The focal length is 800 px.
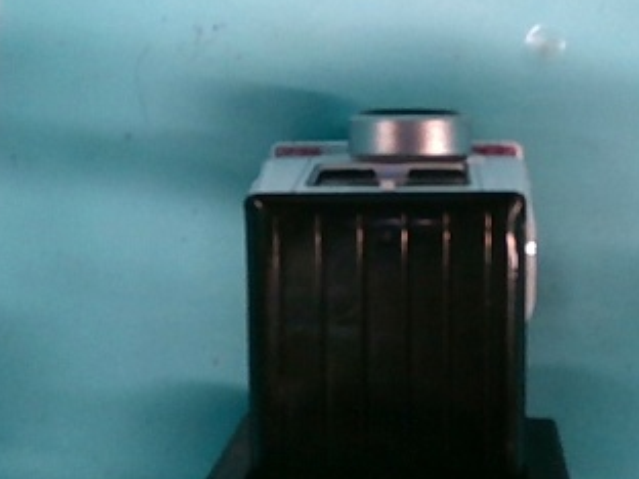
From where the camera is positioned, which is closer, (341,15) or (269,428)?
(269,428)

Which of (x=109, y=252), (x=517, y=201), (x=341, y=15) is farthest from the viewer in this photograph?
(x=109, y=252)

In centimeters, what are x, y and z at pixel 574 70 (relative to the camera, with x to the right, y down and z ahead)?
(5.3, -3.5, 15.9)

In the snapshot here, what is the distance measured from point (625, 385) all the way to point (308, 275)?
0.101 m

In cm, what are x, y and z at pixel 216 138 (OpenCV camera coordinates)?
(-2.1, -2.1, 17.0)

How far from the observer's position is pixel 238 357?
189 mm

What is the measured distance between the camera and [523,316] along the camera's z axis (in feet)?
0.403

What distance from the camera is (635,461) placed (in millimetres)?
192

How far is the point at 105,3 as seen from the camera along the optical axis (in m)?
0.162

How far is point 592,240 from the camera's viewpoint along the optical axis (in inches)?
6.77

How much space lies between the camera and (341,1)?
0.158 meters

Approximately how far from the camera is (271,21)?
161 mm

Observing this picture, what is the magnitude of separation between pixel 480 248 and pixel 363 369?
0.086 ft

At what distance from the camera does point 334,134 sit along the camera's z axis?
16.8 cm

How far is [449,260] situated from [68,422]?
11.5cm

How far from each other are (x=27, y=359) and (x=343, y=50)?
0.327ft

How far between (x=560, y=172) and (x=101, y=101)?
0.097 m

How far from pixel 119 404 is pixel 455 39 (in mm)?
113

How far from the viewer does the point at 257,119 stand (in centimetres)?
16.8

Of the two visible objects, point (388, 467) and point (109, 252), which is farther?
point (109, 252)

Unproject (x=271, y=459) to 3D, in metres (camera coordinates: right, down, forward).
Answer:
(-0.007, 0.034, 0.131)

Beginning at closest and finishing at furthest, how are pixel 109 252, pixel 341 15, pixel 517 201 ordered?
pixel 517 201 → pixel 341 15 → pixel 109 252
